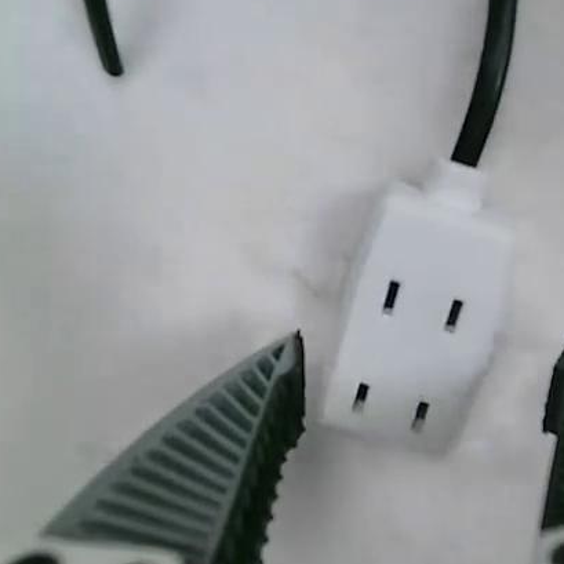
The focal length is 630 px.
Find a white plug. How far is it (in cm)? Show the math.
Pixel: (429, 277)
Endpoints: (388, 439), (461, 166)
Size in pixels = √((461 - 388)² + (439 - 166)²) = 283 px
Physical size ≈ 6.3 cm
Depth = focal length × physical size / size in pixels = 630 × 6.3 / 283 = 14.0 cm
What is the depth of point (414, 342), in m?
0.134
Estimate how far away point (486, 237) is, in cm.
12.5
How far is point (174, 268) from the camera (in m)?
0.145
